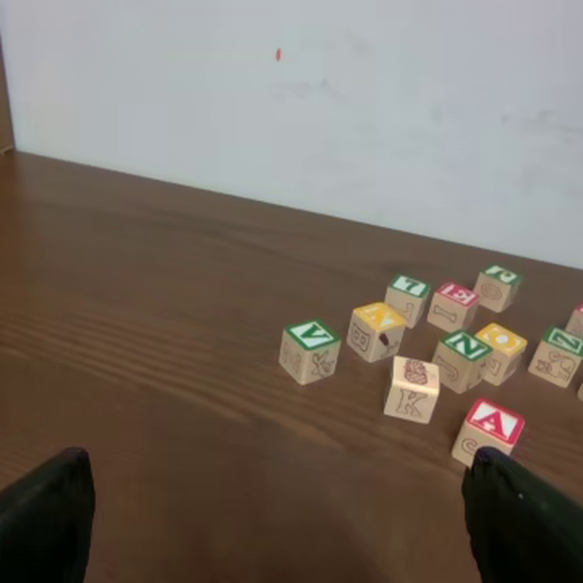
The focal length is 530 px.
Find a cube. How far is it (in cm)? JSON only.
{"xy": [410, 402], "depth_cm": 33.7}
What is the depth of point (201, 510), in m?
0.28
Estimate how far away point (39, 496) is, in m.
0.08
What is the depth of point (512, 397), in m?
0.38
